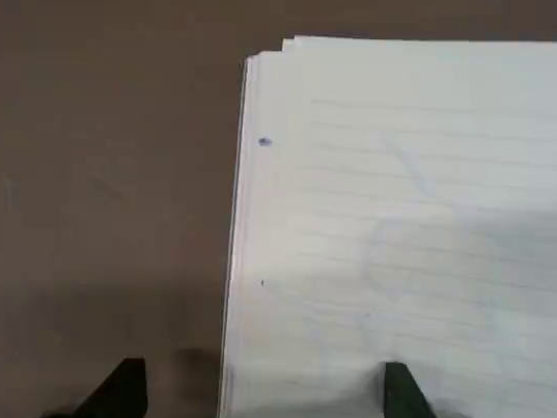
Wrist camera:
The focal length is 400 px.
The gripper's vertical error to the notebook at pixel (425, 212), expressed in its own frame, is 60 mm up.
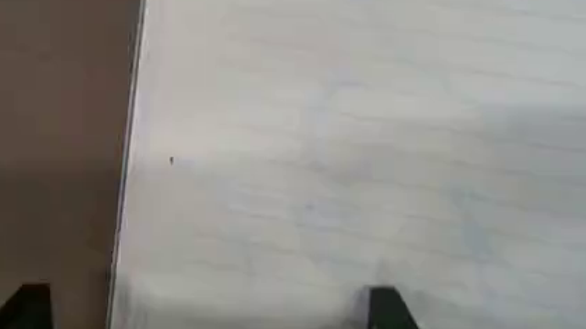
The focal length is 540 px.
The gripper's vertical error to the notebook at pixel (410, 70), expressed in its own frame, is 65 mm up.
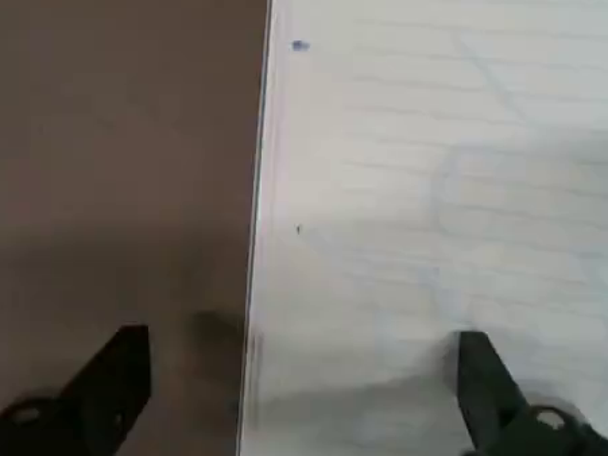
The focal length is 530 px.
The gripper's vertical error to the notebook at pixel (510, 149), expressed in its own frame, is 57 mm up.
